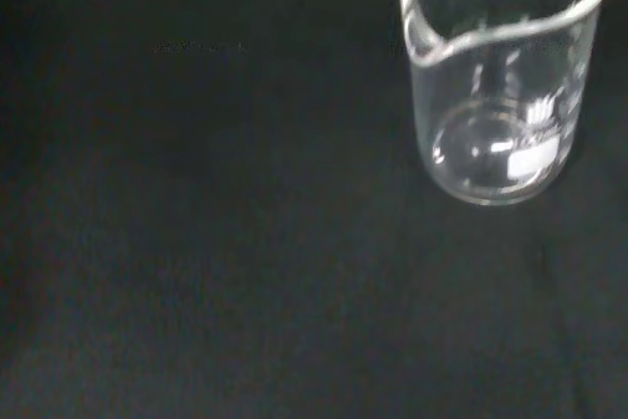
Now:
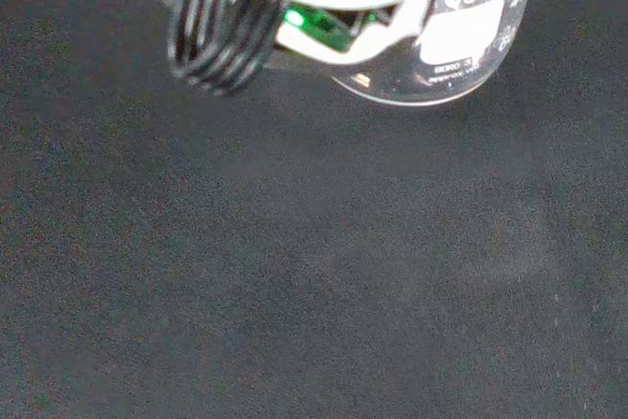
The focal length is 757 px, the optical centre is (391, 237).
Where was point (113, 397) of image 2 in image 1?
[156, 314]
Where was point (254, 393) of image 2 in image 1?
[260, 313]
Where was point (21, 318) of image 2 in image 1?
[92, 257]
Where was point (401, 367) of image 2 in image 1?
[375, 295]
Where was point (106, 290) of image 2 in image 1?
[154, 236]
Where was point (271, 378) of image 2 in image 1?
[274, 302]
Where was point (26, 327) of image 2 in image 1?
[95, 263]
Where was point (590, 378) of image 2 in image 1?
[528, 304]
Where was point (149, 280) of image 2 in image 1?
[186, 228]
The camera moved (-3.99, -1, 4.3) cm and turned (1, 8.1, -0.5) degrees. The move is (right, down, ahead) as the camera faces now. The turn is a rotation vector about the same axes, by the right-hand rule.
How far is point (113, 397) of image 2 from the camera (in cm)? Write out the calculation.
Same point in image 1: (156, 314)
Lens distortion: small
Corrected for the turn = (156, 314) rotated by (-1, -8.1, 0.5) degrees = (31, 330)
Disparity in x = 31 − 113 = -82 px
Pixels from centre = 31 − 391 = -360 px
Depth = (focal length × move right − pixels from centre × move ahead) ÷ disparity = (757 × (-3.99) − (-360) × 4.3) ÷ (-82) = (-3020.43 − (-1548)) ÷ (-82) = -1472.43 ÷ (-82) = 18.0 cm
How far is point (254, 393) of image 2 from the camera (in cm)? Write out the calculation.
Same point in image 1: (260, 313)
Lens distortion: small
Corrected for the turn = (260, 313) rotated by (-1, -8.1, 0.5) degrees = (145, 328)
Disparity in x = 145 − 254 = -109 px
Pixels from centre = 145 − 391 = -246 px
Depth = (focal length × move right − pixels from centre × move ahead) ÷ disparity = (757 × (-3.99) − (-246) × 4.3) ÷ (-109) = (-3020.43 − (-1057.8)) ÷ (-109) = -1962.63 ÷ (-109) = 18.0 cm
